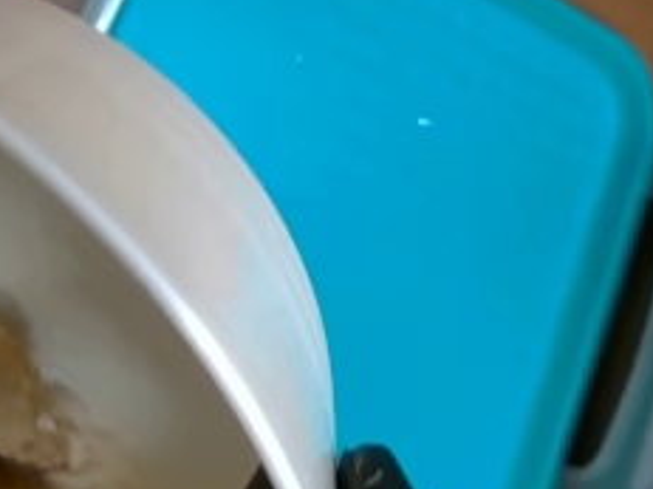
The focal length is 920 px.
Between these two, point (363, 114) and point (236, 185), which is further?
point (363, 114)

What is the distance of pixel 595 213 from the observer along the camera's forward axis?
492mm

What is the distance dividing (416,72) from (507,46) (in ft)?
0.181

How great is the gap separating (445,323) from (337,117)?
4.59 inches

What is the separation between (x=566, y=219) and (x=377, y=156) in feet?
0.390

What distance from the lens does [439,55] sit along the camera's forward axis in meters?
0.442

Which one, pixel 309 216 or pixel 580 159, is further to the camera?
pixel 580 159

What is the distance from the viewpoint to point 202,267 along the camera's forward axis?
80mm

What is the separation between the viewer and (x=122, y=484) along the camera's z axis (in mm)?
126

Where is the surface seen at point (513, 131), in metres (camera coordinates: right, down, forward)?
(0.095, -0.058, 0.465)

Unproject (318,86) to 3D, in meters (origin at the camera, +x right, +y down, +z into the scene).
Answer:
(-0.004, -0.073, 0.415)

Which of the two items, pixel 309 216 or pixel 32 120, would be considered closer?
pixel 32 120

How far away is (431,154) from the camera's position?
0.445 m

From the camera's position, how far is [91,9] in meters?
0.274

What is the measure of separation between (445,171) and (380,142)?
3.9cm

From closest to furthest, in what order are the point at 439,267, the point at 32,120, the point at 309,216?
the point at 32,120, the point at 309,216, the point at 439,267

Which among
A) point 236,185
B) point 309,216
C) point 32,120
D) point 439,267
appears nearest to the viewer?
point 32,120

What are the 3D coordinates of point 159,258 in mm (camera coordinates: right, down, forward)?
(-13, 1, 74)

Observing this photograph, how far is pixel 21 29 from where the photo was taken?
9.3 centimetres

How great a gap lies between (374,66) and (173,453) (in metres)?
0.328

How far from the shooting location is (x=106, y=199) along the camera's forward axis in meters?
0.074

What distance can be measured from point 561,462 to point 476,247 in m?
0.123

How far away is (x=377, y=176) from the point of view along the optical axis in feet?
1.421
